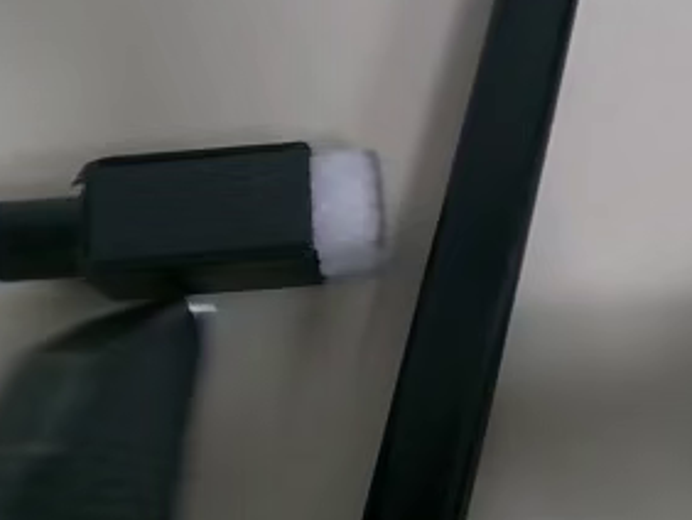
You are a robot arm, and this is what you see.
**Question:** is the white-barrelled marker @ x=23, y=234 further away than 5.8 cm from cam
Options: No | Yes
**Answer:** Yes

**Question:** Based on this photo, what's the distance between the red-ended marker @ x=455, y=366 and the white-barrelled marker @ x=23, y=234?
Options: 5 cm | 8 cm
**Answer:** 5 cm

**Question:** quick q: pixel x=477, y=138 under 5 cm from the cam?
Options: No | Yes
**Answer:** No

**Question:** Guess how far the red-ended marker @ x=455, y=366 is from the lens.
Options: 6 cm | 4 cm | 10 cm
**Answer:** 10 cm

